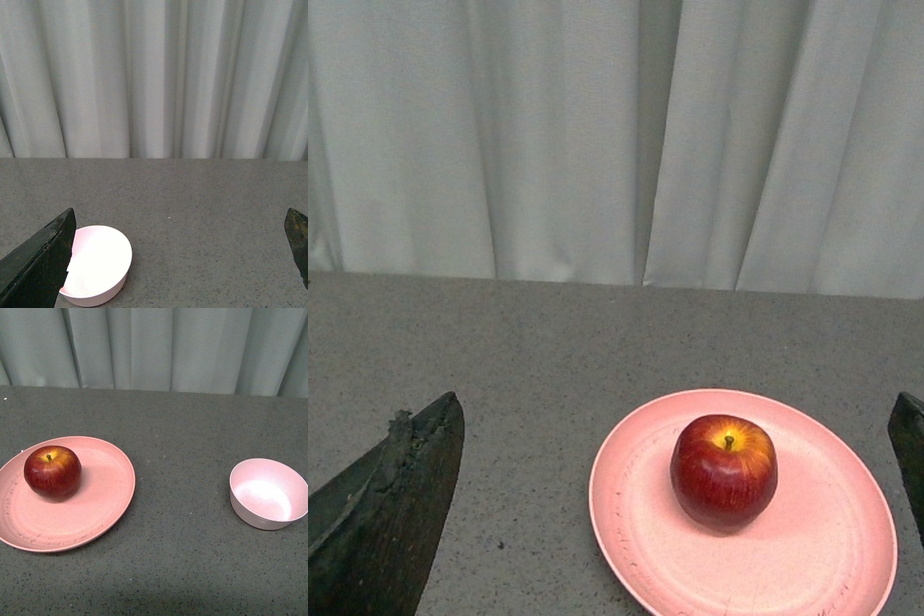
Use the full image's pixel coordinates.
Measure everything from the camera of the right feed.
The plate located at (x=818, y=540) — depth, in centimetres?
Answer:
38.4 cm
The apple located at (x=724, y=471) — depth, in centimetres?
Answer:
34.9 cm
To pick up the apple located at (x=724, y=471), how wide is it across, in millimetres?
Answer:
74 mm
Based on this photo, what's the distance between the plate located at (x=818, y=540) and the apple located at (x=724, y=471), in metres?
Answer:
0.107 m
